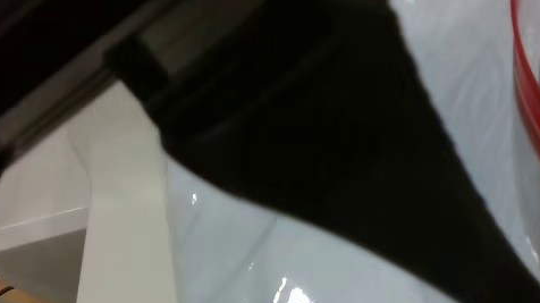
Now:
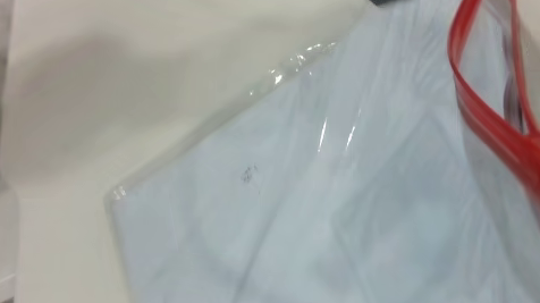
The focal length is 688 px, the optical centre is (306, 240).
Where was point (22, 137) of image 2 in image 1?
[98, 106]
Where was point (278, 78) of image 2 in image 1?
hidden
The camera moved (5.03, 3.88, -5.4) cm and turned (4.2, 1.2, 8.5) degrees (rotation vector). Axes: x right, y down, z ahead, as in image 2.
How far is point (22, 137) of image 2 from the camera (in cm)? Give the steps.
In image 1: (98, 106)
Lens distortion: small
Corrected for the turn = (98, 106) rotated by (-4.2, -1.2, -8.5) degrees = (71, 190)
Parallax in y = 190 - 137 = 53 px
Pixels from centre = 190 - 240 = -50 px
Depth = (focal length * move down - pixels from centre * move ahead) / parallax = (688 * 3.88 - (-50) * (-5.4)) / 53 = (2669.44 - 270) / 53 = 2399.44 / 53 = 45.3 cm
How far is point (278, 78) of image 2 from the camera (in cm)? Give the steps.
In image 1: hidden, so can't triangulate
Depth by eye ≈ 36.6 cm
